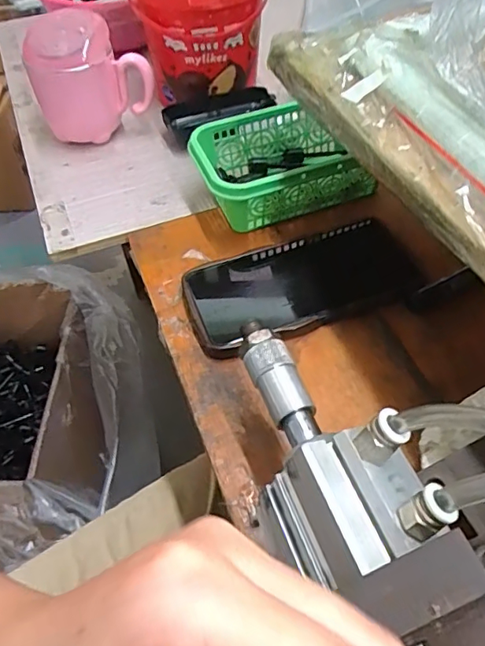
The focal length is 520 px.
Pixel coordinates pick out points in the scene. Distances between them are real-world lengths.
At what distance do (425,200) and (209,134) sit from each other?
23.7 centimetres

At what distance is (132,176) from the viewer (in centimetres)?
47.5

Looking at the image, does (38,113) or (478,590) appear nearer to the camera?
(478,590)

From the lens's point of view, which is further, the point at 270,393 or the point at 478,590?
the point at 270,393

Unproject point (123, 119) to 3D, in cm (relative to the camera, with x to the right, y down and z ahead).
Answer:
(-12.2, -20.8, 52.0)

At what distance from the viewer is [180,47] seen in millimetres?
466

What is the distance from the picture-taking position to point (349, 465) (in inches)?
8.19

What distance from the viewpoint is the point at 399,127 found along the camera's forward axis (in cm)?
26.6

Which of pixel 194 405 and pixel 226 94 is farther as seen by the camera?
pixel 226 94

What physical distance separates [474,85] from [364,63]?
0.269 feet

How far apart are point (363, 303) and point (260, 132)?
0.18 m

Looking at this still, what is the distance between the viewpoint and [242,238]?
41.4 centimetres

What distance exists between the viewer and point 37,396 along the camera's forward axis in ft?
2.67

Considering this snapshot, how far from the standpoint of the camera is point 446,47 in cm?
23.8

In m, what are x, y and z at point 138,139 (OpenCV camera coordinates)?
(-0.104, -0.185, 0.514)

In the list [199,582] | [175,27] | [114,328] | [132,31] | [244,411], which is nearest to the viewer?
[199,582]

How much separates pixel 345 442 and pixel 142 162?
14.51 inches

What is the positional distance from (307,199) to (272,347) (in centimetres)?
19.3

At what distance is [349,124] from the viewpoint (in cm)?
28.3

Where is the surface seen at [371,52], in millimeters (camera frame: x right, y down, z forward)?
(75, -159, 296)

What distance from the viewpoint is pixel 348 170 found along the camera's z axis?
15.60 inches

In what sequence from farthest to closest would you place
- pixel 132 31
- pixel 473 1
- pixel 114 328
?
pixel 114 328 > pixel 132 31 > pixel 473 1

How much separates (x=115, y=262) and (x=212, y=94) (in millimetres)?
914
